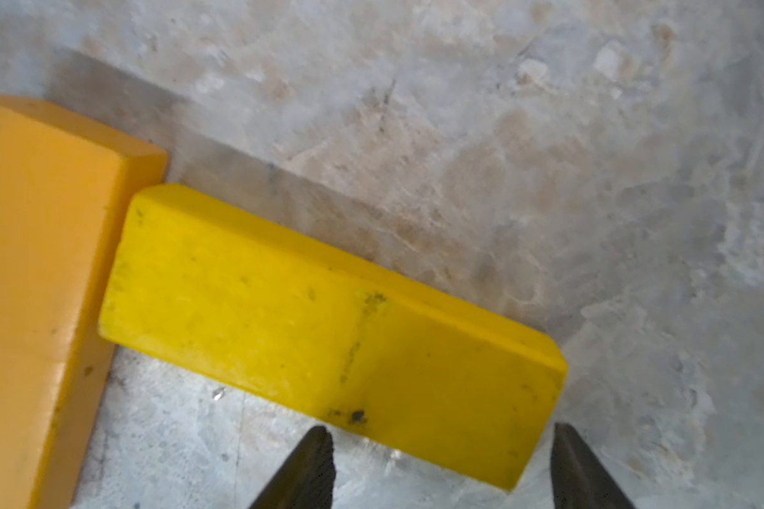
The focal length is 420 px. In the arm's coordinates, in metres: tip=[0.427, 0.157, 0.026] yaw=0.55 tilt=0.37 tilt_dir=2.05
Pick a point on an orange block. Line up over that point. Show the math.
Orange block: pixel (8, 325)
Going straight down, the gripper lands at: (435, 416)
Gap right in the picture: about -0.087 m
Gap up in the picture: about 0.029 m
Picture right, in the arm's axes = (cos(yaw), sin(yaw)) = (cos(0.55), sin(0.55)) = (0.853, 0.523)
Picture up, in the arm's axes = (-sin(yaw), cos(yaw)) = (-0.523, 0.853)
Move = gap right * picture right + gap up * picture up = -0.087 * (0.853, 0.523) + 0.029 * (-0.523, 0.853) = (-0.089, -0.021) m
New position = tip + move = (0.427, 0.157) + (-0.089, -0.021) = (0.338, 0.136) m
Distance to move = sqrt((-0.089)^2 + (-0.021)^2) = 0.091 m
Lined up before the move (within 0.02 m)? 0.091 >= 0.02, so no
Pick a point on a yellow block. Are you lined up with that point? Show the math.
Yellow block: pixel (325, 325)
Going straight down, the gripper lands at: (435, 416)
Gap right in the picture: about -0.021 m
Gap up in the picture: about 0.031 m
Picture right, in the arm's axes = (cos(yaw), sin(yaw)) = (cos(0.55), sin(0.55)) = (0.853, 0.523)
Picture up, in the arm's axes = (-sin(yaw), cos(yaw)) = (-0.523, 0.853)
Move = gap right * picture right + gap up * picture up = -0.021 * (0.853, 0.523) + 0.031 * (-0.523, 0.853) = (-0.034, 0.015) m
New position = tip + move = (0.427, 0.157) + (-0.034, 0.015) = (0.393, 0.172) m
Distance to move = sqrt((-0.034)^2 + 0.015^2) = 0.037 m
Lined up (within 0.02 m)? 0.037 >= 0.02, so no
